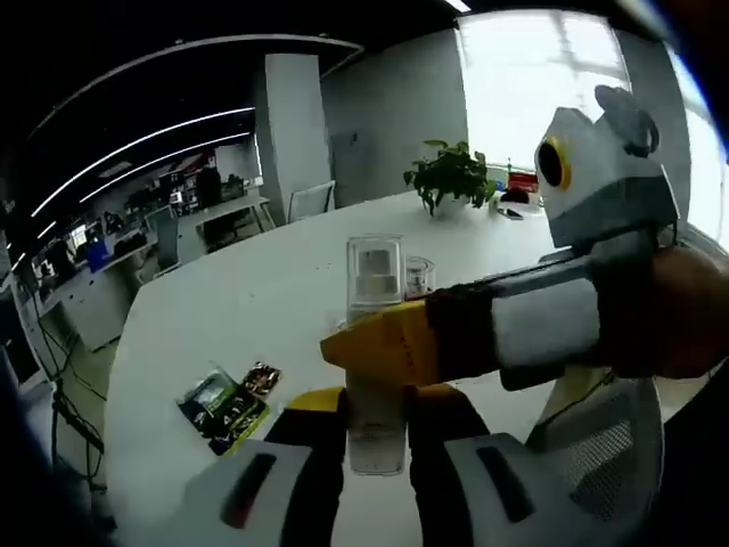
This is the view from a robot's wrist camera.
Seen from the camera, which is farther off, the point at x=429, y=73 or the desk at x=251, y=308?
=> The point at x=429, y=73.
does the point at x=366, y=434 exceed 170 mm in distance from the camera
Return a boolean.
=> False
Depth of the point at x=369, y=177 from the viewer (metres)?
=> Around 3.272 m.
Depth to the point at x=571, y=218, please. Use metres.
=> Around 0.083 m.
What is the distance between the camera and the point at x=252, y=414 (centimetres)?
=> Around 27.6 cm.
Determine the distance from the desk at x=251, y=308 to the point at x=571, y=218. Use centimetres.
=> Around 59.3 cm.
